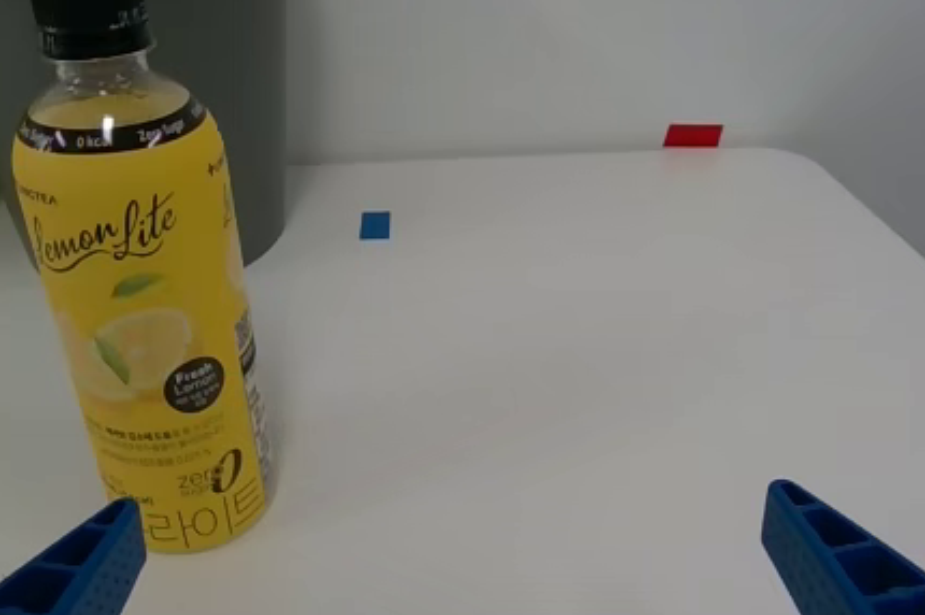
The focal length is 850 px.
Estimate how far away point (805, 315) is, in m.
0.456
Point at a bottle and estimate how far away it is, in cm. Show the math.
Position in the image: (125, 205)
Opposite edges: (44, 280), (236, 232)
Apparent span = sqrt((236 - 44)**2 + (280 - 232)**2) = 198 px
Real span ~ 5.9 cm
Depth = focal length * real span / apparent span = 850 * 5.9 / 198 = 25.3 cm
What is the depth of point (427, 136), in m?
0.631
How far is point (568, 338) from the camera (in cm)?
43.5
